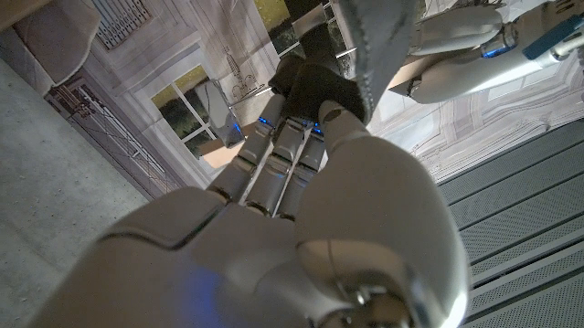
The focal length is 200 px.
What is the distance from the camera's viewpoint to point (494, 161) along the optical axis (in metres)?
1.506

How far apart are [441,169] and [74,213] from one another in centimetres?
112.3

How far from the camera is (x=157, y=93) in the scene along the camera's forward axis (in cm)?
55.0

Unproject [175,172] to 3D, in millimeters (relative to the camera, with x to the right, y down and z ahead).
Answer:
(-361, 24, 634)

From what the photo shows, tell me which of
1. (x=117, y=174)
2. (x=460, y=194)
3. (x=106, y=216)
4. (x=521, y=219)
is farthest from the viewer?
(x=460, y=194)

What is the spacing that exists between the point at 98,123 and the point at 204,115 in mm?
268

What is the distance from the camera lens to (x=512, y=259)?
3.362ft

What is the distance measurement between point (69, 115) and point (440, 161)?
1095 mm

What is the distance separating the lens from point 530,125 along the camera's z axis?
667 mm

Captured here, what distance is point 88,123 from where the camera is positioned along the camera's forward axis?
54.7cm

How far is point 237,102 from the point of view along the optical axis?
0.566 m

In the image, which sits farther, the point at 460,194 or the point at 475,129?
the point at 460,194

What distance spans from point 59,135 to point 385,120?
91.0cm

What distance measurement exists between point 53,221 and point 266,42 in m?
0.664

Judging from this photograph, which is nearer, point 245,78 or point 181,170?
point 245,78

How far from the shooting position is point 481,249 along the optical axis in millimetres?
1123

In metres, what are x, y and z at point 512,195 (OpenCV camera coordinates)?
(1.414, 0.191, 1.270)

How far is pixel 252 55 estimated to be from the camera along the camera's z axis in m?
0.513

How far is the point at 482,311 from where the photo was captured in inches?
36.20

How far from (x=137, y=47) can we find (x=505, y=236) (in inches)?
71.86

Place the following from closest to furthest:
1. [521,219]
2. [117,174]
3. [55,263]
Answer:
1. [55,263]
2. [117,174]
3. [521,219]

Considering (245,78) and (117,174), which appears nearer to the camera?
(245,78)

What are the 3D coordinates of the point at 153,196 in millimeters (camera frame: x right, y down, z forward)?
(-437, 97, 646)
